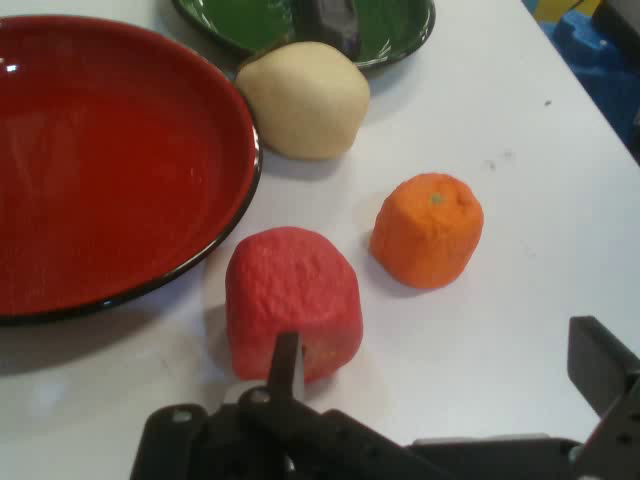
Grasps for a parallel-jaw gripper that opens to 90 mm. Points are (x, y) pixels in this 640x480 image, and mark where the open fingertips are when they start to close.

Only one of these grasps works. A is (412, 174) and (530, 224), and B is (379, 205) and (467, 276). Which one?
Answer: B

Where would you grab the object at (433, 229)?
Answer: [[362, 208], [486, 267]]

